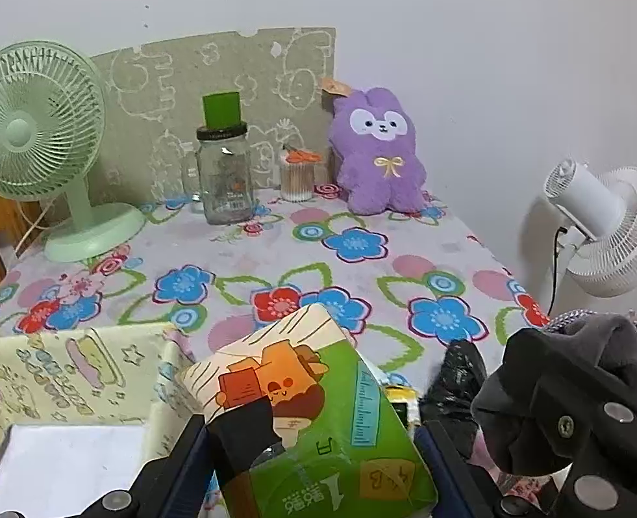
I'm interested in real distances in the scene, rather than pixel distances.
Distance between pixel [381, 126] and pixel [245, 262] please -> roughly 29.9 centimetres
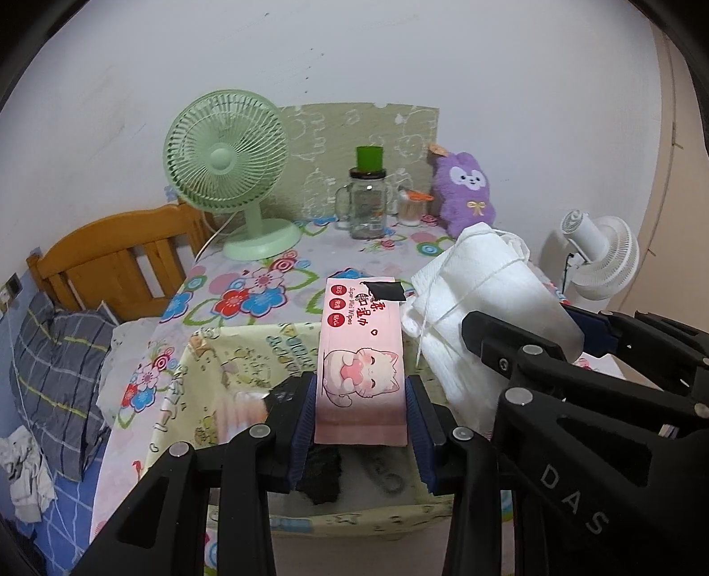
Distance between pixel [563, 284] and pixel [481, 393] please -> roughly 81.0 centimetres
